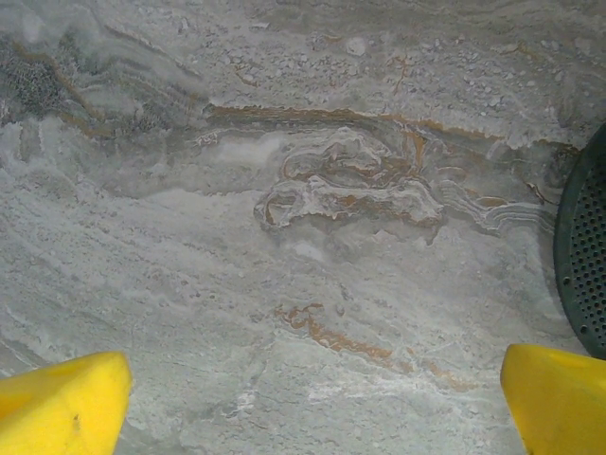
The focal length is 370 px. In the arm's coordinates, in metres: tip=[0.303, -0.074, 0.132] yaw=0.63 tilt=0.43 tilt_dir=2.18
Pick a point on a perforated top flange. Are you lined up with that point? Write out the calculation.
Perforated top flange: at (579, 239)
Going straight down, the gripper lands at: (310, 285)
Offset right in the picture ≈ 0.148 m
Offset up in the picture ≈ 0.027 m
Picture right, in the arm's axes = (cos(yaw), sin(yaw)) = (cos(0.63), sin(0.63)) = (0.808, 0.589)
Picture up, in the arm's axes = (-sin(yaw), cos(yaw)) = (-0.589, 0.808)
Move = offset right × picture right + offset up × picture up = 0.148 × (0.808, 0.589) + 0.027 × (-0.589, 0.808) = (0.104, 0.109) m
Target = tip + move = (0.303, -0.074) + (0.104, 0.109) = (0.407, 0.035) m
Distance to move = √(0.104² + 0.109²) = 0.151 m
Lined up (within 0.02 m)? 0.151 ≥ 0.02, so no
